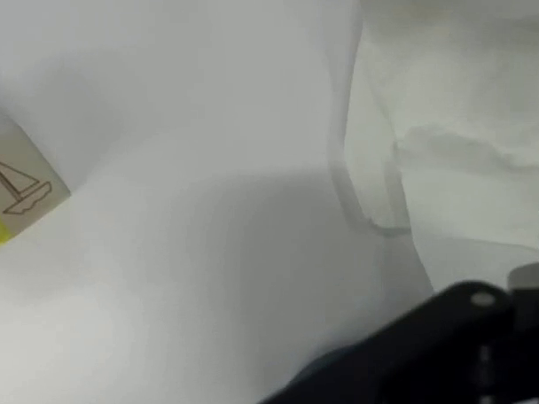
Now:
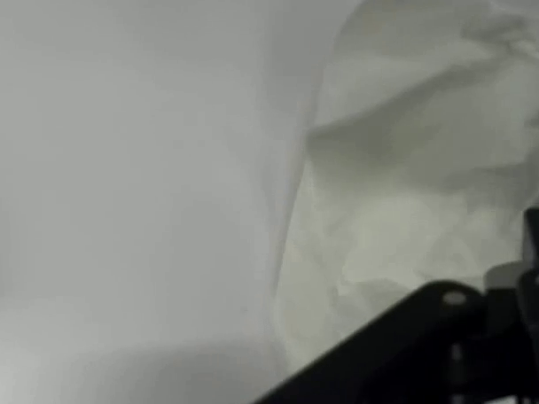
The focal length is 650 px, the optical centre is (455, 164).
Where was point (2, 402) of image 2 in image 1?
[149, 221]
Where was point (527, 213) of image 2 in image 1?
moved
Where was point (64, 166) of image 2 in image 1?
[195, 13]
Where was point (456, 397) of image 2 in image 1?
on the gripper
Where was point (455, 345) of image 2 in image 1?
on the gripper
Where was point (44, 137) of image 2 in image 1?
out of view
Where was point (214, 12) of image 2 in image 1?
out of view
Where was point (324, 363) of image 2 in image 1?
on the gripper
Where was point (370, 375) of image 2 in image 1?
on the gripper
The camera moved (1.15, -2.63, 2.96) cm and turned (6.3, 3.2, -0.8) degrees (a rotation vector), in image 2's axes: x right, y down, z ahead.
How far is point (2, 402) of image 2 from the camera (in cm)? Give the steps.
In image 1: (149, 221)
Lens distortion: small
Corrected for the turn = (149, 221) rotated by (-6.3, -3.2, 0.8) degrees = (97, 292)
Shift in y = 292 − 402 = -110 px
Pixels from centre = 292 − 164 = 128 px
Depth = (focal length × move down − pixels from centre × move ahead) / shift = (650 × (-2.63) − 128 × 2.96) / (-110) = (-1709.5 − 378.88) / (-110) = -2088.38 / (-110) = 19.0 cm
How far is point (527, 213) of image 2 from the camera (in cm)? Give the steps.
In image 1: it moved, so can't triangulate
Depth by eye ≈ 16.5 cm
